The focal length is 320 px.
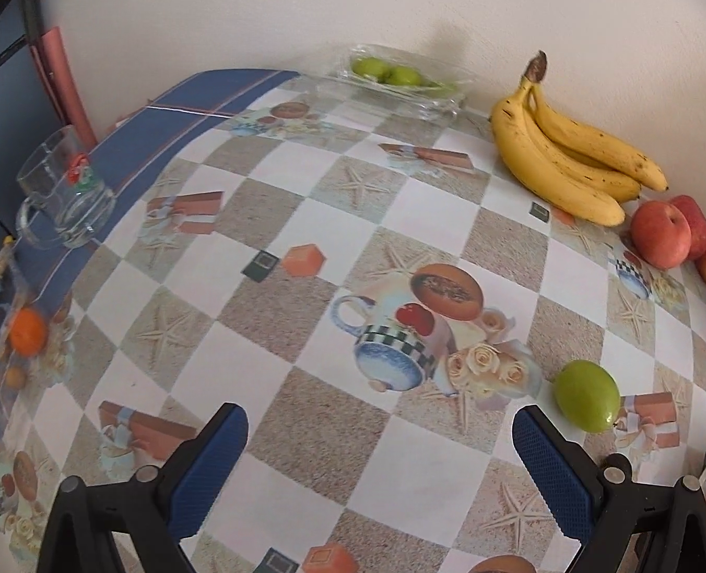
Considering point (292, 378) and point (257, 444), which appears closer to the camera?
point (257, 444)

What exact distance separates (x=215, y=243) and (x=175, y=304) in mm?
58

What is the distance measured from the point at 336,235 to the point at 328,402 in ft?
0.401

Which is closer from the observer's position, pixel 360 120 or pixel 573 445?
pixel 573 445

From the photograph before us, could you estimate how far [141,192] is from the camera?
11.23 inches

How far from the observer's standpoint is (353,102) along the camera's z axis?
1.166ft

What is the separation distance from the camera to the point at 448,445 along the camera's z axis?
162 mm

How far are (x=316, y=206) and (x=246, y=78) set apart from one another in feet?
1.181

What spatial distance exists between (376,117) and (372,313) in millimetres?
251

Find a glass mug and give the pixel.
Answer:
(64, 190)

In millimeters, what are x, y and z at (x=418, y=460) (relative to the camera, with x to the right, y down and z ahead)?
(36, 98, 159)

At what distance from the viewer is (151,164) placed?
313 mm

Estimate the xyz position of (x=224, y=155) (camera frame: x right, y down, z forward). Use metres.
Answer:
(-0.133, -0.136, 0.293)

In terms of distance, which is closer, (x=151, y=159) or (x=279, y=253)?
(x=279, y=253)

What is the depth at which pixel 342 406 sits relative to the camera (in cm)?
17.7

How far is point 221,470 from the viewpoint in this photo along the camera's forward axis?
81mm

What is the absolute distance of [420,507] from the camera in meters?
0.144

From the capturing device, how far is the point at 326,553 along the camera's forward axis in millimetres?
131
